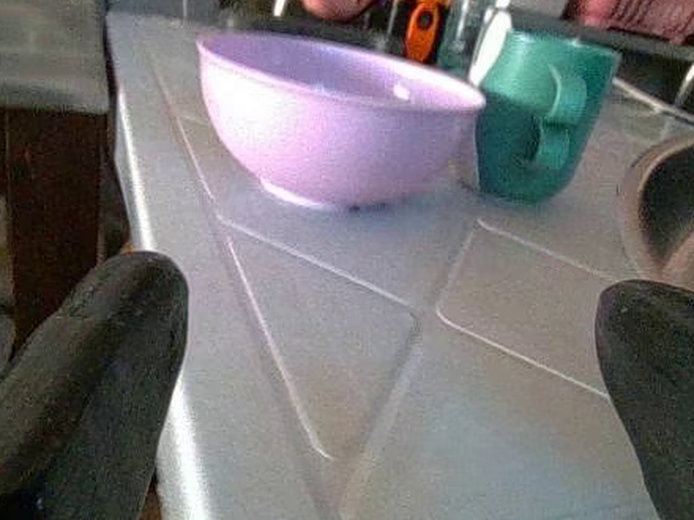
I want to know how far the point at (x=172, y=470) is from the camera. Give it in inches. About 6.6 inches
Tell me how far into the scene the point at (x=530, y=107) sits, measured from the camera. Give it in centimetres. About 33.4 centimetres
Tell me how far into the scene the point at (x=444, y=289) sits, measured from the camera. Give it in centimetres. About 26.9 centimetres
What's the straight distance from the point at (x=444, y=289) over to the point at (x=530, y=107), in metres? About 0.126 metres
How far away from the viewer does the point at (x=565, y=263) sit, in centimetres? About 31.4 centimetres
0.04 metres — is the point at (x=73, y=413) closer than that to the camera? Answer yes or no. No
